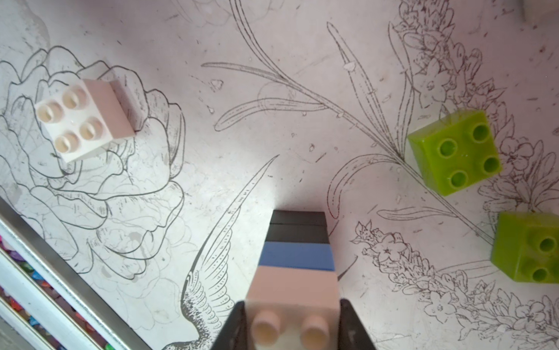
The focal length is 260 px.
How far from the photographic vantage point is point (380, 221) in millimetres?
155

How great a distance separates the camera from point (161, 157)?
0.522ft

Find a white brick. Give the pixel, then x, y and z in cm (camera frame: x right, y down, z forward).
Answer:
(294, 346), at (0.5, 5.2, 8.6)

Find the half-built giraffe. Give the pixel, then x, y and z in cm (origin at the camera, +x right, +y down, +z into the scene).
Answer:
(295, 257), at (0.7, 3.3, 11.2)

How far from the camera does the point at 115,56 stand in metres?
0.148

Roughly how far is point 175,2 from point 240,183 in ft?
0.323

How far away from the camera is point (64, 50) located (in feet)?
0.494

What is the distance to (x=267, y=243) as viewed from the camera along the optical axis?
0.123 meters

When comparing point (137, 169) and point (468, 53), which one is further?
point (137, 169)

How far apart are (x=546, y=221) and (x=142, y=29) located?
0.795 feet

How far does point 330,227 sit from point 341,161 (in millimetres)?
39

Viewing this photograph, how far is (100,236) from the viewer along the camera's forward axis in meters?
0.175

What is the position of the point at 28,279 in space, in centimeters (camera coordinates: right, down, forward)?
(-17.1, 6.6, 18.5)

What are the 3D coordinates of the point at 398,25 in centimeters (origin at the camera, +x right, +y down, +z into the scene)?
(6.3, -7.3, 13.1)

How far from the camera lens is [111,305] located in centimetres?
18.5

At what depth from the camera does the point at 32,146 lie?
165 millimetres

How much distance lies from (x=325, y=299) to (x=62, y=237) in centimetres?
18.2

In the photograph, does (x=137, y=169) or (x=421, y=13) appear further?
(x=137, y=169)

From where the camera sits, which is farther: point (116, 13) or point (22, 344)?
point (22, 344)
